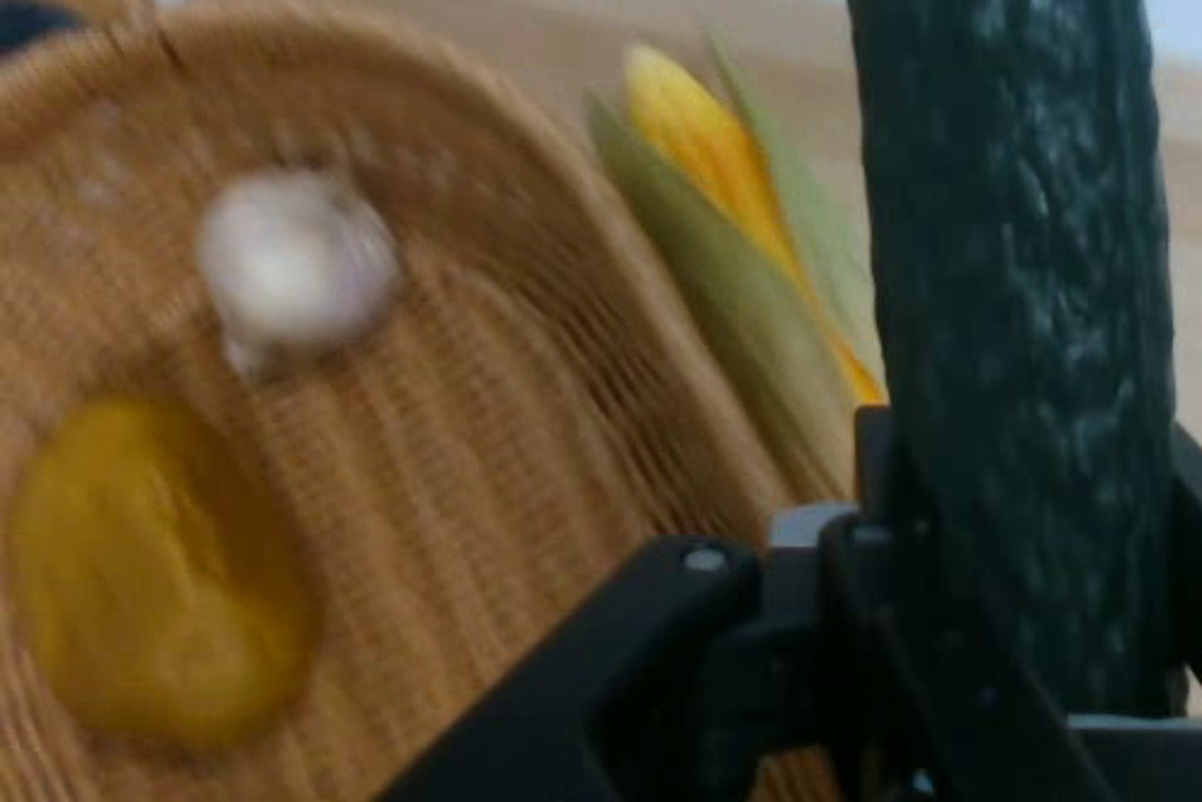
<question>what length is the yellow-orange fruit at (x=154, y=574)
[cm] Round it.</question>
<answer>9</answer>
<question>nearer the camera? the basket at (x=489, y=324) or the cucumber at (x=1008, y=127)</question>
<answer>cucumber</answer>
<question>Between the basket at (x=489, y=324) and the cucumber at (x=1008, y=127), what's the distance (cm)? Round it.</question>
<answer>26</answer>
